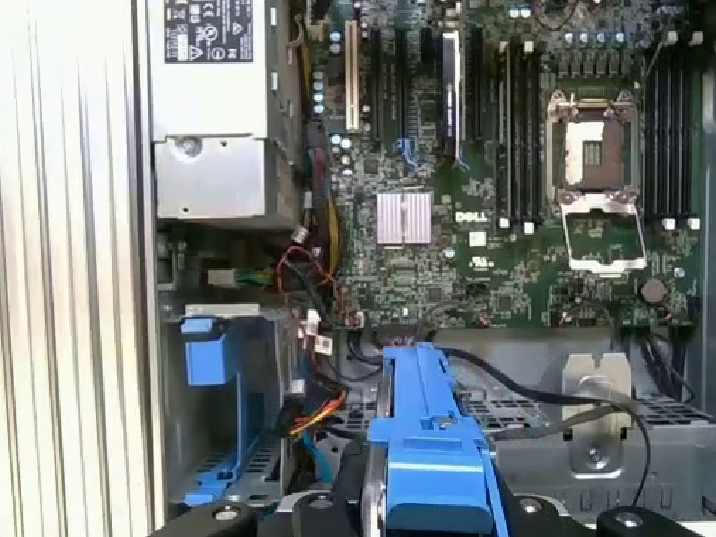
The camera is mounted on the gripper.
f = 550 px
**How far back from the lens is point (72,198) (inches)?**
19 inches.

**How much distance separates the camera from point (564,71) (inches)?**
18 inches.

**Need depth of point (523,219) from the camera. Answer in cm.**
45 centimeters.

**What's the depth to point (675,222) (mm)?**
453 millimeters.

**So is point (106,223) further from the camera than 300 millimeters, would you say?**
Yes.

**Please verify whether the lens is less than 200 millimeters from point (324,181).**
No.

